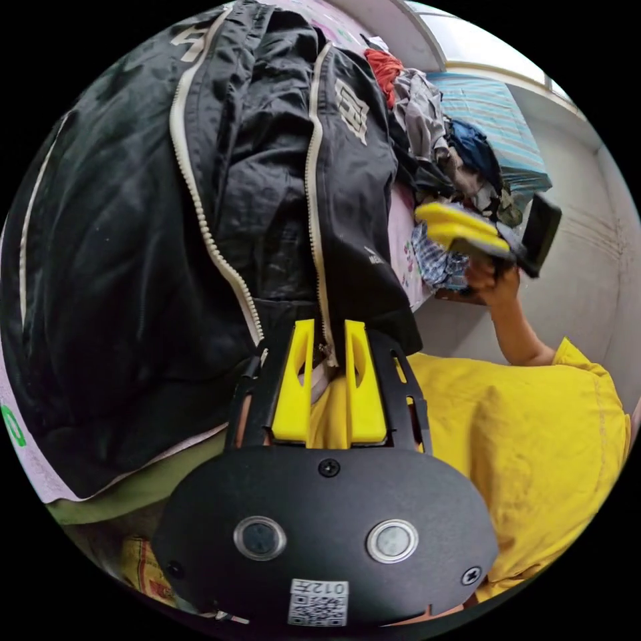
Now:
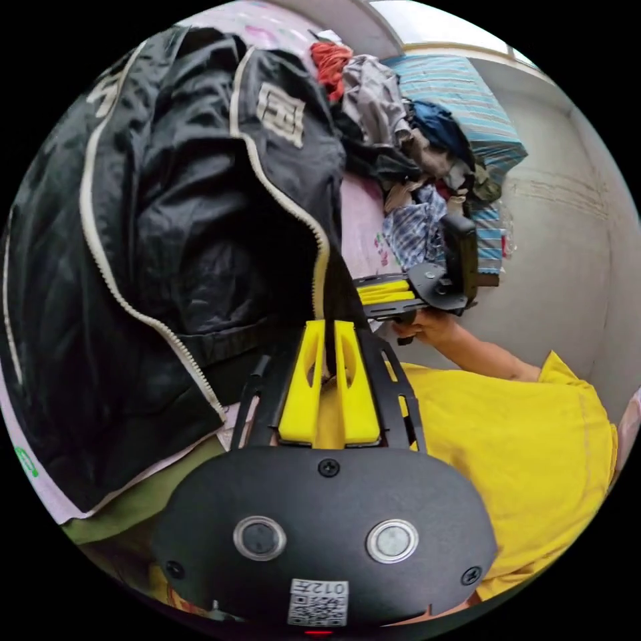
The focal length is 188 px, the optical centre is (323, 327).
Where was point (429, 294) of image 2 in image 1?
moved
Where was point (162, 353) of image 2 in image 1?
[229, 313]
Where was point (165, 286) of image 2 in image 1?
[248, 242]
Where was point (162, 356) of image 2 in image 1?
[228, 316]
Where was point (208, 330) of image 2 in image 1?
[280, 297]
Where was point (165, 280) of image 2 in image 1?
[250, 236]
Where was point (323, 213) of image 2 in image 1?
[379, 209]
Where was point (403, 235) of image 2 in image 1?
[428, 246]
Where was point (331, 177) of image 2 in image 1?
[389, 178]
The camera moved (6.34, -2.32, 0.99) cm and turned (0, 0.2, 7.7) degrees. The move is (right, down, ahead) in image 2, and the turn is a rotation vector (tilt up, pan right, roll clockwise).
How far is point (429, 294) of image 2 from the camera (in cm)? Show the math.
Match in image 1: it moved, so can't triangulate
Estimated depth ≈ 18.7 cm
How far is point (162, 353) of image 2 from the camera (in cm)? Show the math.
Match in image 1: (229, 313)
Lens distortion: too large to triangulate
Estimated depth ≈ 12.4 cm
